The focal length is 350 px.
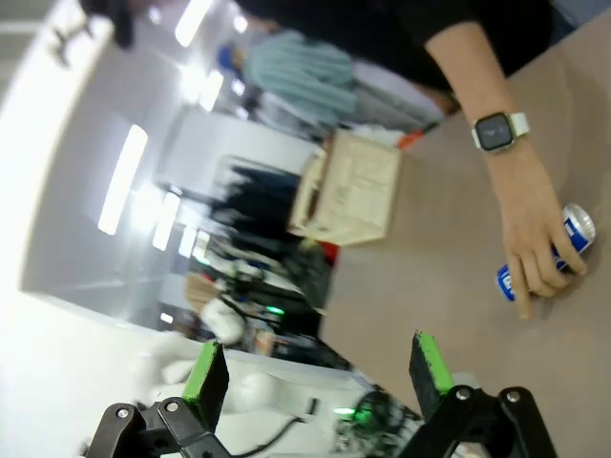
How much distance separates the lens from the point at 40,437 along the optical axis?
4.539 ft

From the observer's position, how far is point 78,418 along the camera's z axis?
147.9 centimetres

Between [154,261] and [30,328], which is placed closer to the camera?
[30,328]

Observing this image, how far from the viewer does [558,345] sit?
11.89 inches

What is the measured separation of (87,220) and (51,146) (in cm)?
78.6

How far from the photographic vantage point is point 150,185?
3.33 meters

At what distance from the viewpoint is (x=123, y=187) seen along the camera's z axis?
2.76m

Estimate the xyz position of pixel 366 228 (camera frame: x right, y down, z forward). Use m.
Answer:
(0.147, -0.020, 0.883)

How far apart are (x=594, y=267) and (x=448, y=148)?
45.6 cm

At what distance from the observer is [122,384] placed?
1577 mm

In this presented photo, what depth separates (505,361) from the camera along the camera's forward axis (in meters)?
0.38

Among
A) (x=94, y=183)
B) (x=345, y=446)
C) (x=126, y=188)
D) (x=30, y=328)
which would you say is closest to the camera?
(x=345, y=446)

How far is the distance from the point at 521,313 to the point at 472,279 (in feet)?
0.56

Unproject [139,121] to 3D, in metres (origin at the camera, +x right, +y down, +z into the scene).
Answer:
(-1.483, -1.007, 2.695)

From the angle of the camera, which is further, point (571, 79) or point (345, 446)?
point (345, 446)

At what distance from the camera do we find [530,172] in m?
0.31

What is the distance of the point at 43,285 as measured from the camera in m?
1.76

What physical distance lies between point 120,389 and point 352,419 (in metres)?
1.35

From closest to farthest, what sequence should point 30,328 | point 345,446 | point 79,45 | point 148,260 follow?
point 345,446 < point 30,328 < point 79,45 < point 148,260

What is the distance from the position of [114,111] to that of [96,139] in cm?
27.7

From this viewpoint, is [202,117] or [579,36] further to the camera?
[202,117]

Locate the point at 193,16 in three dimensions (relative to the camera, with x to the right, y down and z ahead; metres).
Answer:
(-1.175, -2.234, 2.914)

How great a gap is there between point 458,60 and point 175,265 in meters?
4.43
